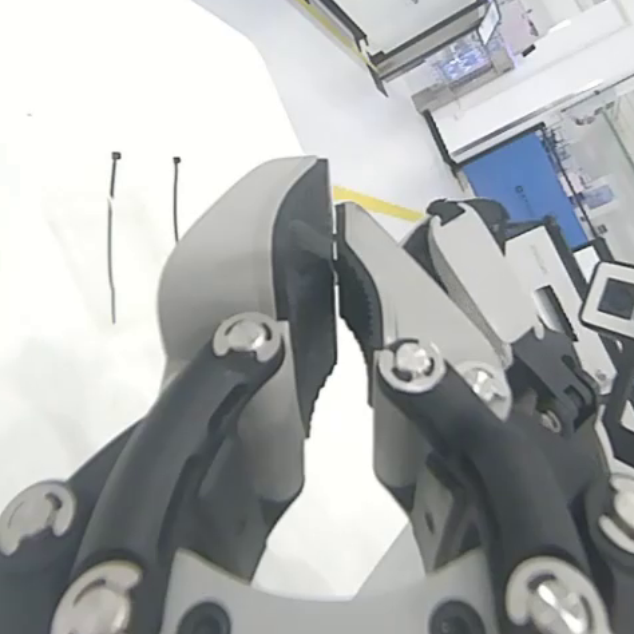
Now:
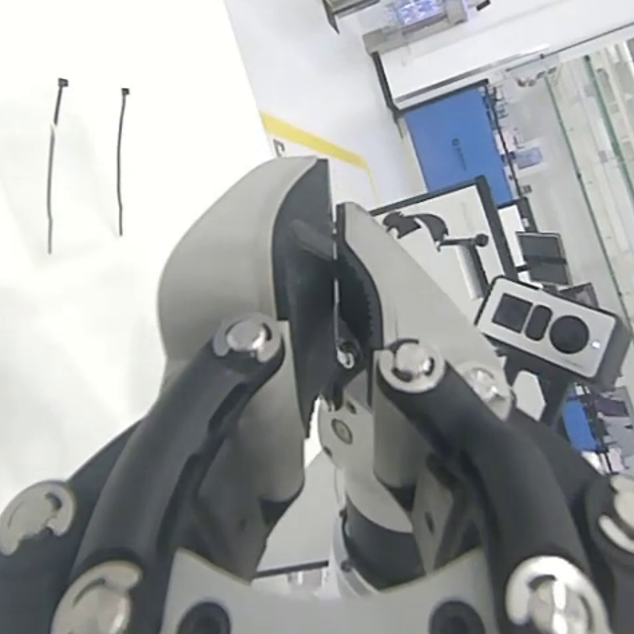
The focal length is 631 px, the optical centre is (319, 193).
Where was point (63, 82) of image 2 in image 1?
[116, 155]
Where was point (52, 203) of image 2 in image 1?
[119, 274]
